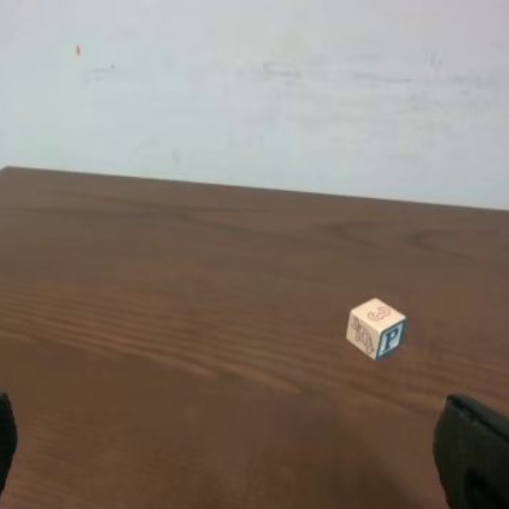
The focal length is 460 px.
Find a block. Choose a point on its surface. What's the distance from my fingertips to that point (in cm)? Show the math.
Where the fingertips would meet: pixel (216, 418), depth ~ 9.5 cm
Block: pixel (376, 327), depth ~ 33.9 cm
Forward = object depth - fingertip depth = 33.9 - 9.5 = 24.4 cm
Right of the fingertips ~ 11.6 cm
Down from the fingertips ~ 1.9 cm
Straight-line distance = sqrt(forward**2 + right**2 + down**2) = sqrt(24.4**2 + 11.6**2 + 1.9**2) = 27.1 cm
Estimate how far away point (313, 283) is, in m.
0.439
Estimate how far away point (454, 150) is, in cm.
56.9
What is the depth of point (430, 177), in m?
0.593
